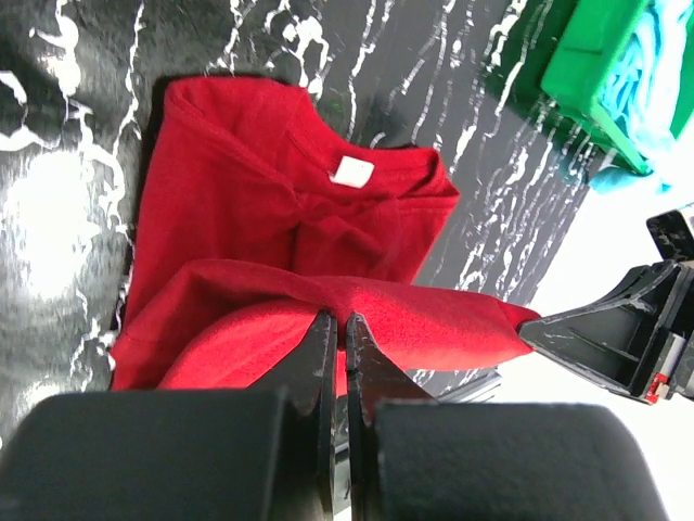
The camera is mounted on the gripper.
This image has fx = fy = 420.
For this image, determine the depth of the spot at (154,72). I need it in cm. Answer: approx. 19.3 cm
What is the distance between the camera and the spot at (398,180)? I need it in cm. Answer: approx. 33.8 cm
Work out how far the spot at (398,180) is from the spot at (139,162). I need it in cm. Answer: approx. 19.4 cm
What distance separates the spot at (664,186) from the camera? I need it in cm. Answer: approx. 60.0 cm
Which is closer to the camera if you compare the spot at (139,162) and the spot at (524,361)? Answer: the spot at (139,162)
